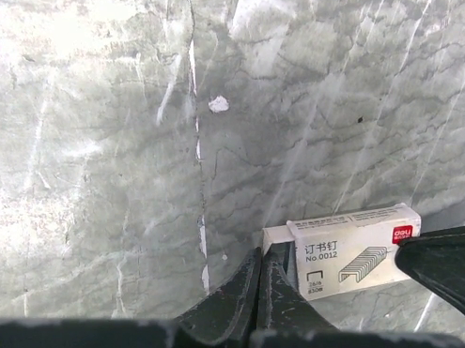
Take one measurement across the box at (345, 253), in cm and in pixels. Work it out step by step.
Physical span ≈ 3.2 cm
Endpoints: (339, 215), (351, 290)
Apparent span = √((351 - 339)² + (290 - 215)²) = 76 px
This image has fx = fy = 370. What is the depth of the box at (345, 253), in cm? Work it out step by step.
Distance from the camera = focal length · physical span / apparent span = 370 · 3.2 / 76 = 15.6 cm
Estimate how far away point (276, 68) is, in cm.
13.7
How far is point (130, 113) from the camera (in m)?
0.13
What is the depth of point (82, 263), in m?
0.14
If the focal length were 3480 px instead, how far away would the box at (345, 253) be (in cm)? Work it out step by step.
Distance from the camera = focal length · physical span / apparent span = 3480 · 3.2 / 76 = 146.5 cm
